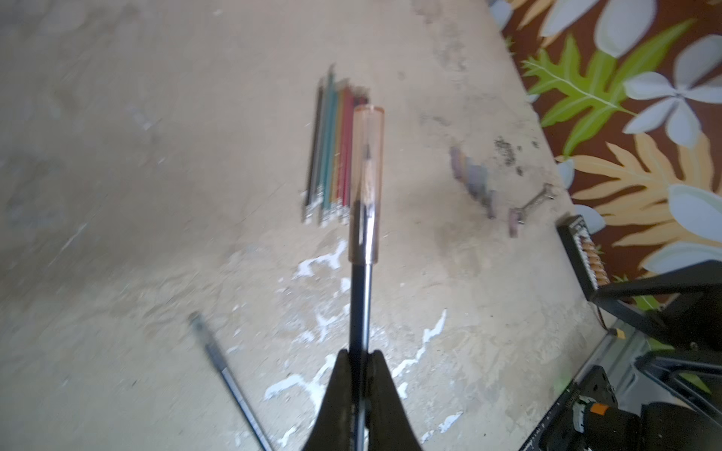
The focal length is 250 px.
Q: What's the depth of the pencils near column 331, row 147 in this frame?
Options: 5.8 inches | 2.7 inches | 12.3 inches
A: 12.3 inches
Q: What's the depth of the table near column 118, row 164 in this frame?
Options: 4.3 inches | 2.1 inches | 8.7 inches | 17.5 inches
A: 8.7 inches
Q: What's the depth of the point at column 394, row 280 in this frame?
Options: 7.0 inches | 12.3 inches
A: 12.3 inches
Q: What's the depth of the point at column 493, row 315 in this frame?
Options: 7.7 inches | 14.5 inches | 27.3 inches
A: 14.5 inches
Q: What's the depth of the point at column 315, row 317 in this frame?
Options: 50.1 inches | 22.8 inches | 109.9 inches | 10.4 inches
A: 10.4 inches
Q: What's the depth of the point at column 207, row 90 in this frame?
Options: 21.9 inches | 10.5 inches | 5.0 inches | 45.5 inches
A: 10.5 inches
